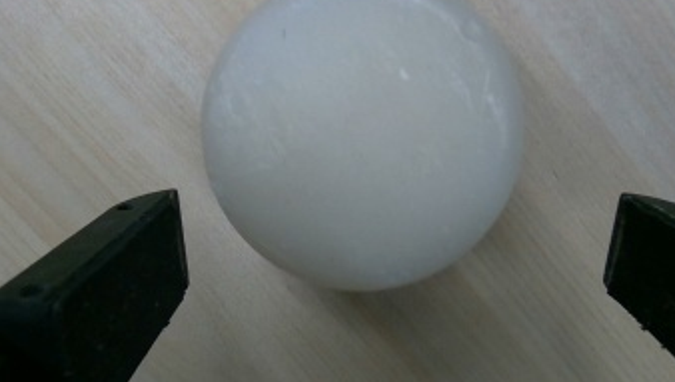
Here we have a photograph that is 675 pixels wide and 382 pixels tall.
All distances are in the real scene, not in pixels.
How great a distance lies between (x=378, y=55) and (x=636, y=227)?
56 mm

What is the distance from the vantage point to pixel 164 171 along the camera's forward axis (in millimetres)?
123

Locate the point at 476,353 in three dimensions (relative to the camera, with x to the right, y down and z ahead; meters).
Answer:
(0.042, 0.048, 0.129)

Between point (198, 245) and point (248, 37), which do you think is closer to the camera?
point (248, 37)

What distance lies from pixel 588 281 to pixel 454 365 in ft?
0.151

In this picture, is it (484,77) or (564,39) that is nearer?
(484,77)

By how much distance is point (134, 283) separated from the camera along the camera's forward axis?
0.072 meters

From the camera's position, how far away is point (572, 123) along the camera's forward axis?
113 mm

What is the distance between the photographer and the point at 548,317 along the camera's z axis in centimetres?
12.5

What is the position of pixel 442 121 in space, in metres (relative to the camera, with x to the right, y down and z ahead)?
(0.019, -0.013, 0.078)

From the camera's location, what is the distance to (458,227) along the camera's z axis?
0.082 metres

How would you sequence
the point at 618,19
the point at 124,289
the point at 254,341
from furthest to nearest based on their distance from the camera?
the point at 254,341, the point at 618,19, the point at 124,289

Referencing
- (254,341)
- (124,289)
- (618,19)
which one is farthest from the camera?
(254,341)

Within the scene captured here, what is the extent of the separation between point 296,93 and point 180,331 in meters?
0.090

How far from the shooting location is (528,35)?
4.28 inches

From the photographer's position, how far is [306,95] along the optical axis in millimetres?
79

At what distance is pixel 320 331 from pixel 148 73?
0.087 m

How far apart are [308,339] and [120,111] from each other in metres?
0.084

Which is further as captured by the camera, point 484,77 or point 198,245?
point 198,245

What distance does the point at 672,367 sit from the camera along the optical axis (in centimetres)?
12.6

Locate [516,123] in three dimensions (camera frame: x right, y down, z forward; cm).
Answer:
(3.4, -1.3, 8.0)

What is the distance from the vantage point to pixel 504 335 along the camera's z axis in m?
0.127

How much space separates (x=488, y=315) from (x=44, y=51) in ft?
0.472
